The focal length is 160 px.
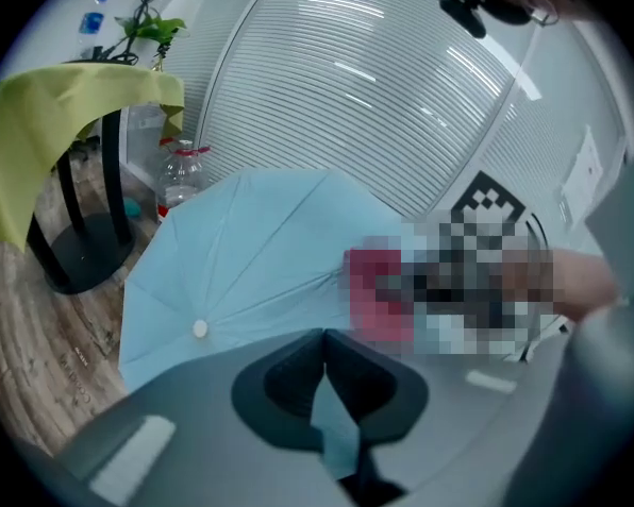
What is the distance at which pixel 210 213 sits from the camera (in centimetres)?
27.9

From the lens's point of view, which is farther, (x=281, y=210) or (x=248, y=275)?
(x=281, y=210)

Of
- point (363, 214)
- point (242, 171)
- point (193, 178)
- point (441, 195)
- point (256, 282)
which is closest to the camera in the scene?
point (256, 282)

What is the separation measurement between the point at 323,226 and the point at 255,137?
0.613m

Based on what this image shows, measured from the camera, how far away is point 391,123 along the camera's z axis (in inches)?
17.16

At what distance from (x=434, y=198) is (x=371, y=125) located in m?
0.359

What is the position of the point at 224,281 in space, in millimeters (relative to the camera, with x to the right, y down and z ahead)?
(-123, 38, 197)

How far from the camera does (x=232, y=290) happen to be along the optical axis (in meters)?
0.191

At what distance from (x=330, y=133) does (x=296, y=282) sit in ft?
1.869

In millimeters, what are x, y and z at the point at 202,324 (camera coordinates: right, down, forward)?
(-136, 86, 160)

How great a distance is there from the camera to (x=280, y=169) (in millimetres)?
362

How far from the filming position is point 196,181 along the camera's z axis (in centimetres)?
61.5

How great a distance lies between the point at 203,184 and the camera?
67.5cm

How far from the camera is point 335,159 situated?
1.808 ft

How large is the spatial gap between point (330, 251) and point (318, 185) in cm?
15.5

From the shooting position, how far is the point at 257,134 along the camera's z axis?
0.563 meters

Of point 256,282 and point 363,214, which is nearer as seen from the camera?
point 256,282

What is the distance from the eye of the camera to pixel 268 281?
20.5cm

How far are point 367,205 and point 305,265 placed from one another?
190mm

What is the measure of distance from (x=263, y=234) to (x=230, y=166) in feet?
2.191

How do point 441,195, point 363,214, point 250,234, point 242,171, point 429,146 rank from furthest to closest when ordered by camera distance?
1. point 441,195
2. point 429,146
3. point 242,171
4. point 363,214
5. point 250,234

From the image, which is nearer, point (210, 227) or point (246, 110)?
point (210, 227)

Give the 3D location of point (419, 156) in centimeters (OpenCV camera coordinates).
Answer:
(37.0, -34.8, 46.5)
